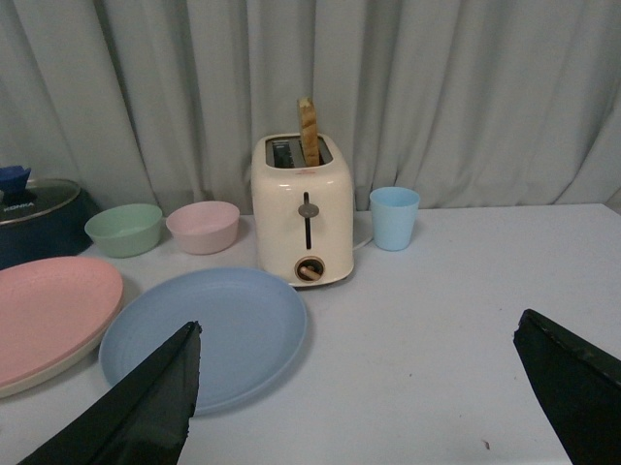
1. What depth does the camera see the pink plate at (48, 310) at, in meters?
Maybe 0.502m.
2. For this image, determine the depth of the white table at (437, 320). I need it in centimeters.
About 48.1cm.
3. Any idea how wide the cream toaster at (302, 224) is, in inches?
Around 5.0in across.
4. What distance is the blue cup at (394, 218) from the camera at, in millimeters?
579mm, roughly.
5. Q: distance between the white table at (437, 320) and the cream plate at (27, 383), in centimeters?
45.7cm or so.
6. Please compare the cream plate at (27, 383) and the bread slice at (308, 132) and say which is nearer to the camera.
The closer one is the cream plate.
